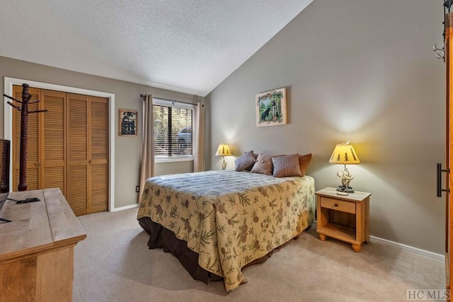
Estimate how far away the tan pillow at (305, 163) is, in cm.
296.3
